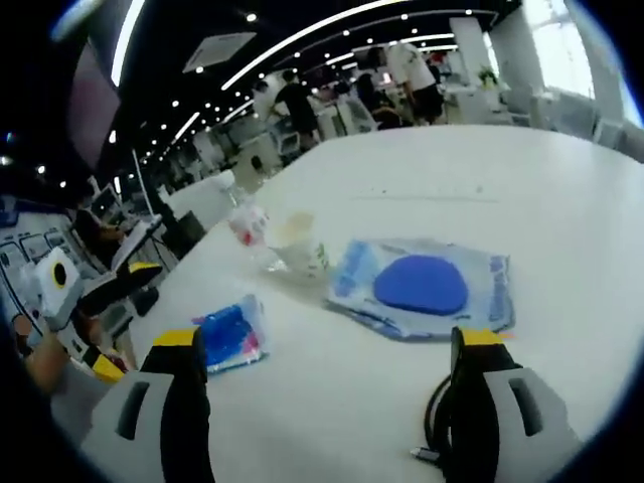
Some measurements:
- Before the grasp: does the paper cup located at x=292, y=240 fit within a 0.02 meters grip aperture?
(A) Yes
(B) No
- (B)
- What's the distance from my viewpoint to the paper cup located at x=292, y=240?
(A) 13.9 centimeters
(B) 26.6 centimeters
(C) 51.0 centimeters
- (B)
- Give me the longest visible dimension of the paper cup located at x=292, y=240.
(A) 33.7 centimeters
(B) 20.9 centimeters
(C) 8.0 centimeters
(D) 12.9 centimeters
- (C)
